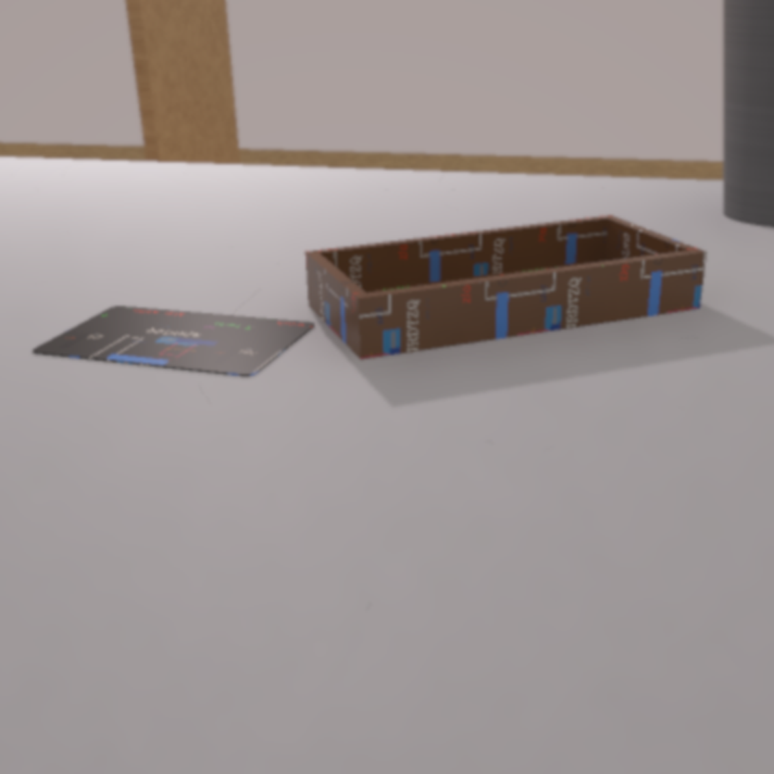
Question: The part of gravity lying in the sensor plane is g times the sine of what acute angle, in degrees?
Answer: 68°

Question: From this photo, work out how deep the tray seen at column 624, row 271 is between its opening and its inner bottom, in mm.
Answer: 17 millimeters

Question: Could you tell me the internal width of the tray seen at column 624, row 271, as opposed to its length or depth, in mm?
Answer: 56 millimeters

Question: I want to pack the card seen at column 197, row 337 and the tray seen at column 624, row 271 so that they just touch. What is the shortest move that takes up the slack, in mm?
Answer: 4 millimeters

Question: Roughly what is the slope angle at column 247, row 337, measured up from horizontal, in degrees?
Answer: 0°

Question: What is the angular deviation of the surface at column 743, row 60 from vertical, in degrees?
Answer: 7°

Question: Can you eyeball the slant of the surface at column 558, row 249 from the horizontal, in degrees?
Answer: 90°

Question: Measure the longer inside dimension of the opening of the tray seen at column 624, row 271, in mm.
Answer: 121 millimeters

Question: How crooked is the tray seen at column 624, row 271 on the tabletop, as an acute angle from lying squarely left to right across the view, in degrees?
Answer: 19°

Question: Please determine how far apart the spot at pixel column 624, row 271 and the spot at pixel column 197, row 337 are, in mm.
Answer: 150 millimeters

